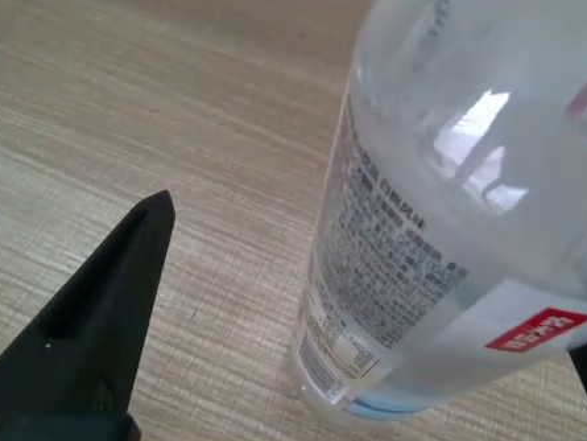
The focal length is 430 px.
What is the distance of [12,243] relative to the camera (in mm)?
193

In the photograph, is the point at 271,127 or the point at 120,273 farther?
the point at 271,127

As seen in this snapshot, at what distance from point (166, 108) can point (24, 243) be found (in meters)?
0.100

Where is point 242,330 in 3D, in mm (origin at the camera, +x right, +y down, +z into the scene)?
(-22, 46, 182)

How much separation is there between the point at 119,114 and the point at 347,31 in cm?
16.1

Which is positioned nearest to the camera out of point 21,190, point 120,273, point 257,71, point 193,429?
point 120,273

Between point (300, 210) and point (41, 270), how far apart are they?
0.118 metres

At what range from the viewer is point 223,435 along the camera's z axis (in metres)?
0.161

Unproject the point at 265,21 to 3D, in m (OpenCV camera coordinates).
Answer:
(-0.019, -0.134, 0.293)

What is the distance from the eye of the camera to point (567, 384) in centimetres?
18.4

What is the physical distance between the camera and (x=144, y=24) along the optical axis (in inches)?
10.99

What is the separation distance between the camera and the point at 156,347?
0.175 metres

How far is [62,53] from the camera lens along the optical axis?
25.8 cm

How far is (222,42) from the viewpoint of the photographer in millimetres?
277

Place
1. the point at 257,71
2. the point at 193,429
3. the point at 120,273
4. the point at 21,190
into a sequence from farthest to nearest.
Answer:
the point at 257,71 > the point at 21,190 > the point at 193,429 > the point at 120,273

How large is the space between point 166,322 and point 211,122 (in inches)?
4.48

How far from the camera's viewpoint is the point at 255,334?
181 mm

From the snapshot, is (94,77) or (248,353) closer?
(248,353)

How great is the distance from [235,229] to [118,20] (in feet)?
0.566

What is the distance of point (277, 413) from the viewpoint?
6.57 inches

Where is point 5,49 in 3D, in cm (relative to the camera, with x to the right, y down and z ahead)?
(-16.7, -10.0, 25.5)

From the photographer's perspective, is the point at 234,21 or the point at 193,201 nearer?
the point at 193,201

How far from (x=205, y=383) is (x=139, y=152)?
0.400ft
